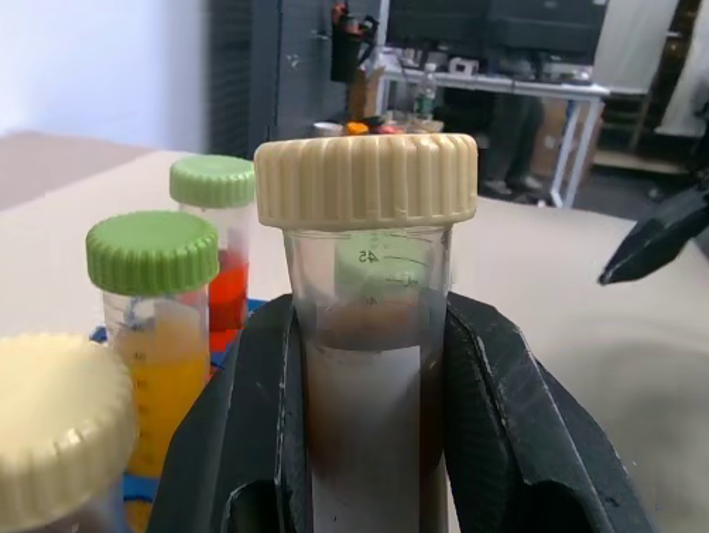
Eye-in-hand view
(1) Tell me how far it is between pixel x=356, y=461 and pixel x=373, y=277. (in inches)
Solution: 1.1 inches.
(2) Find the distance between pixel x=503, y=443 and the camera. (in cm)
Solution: 6.2 centimetres.
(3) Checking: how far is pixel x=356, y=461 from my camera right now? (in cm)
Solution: 8.3 centimetres.
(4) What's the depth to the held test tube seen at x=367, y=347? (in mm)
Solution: 79 millimetres.
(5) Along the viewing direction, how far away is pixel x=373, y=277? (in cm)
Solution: 7.7 centimetres.
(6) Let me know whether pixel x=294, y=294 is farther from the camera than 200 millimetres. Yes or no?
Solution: No.
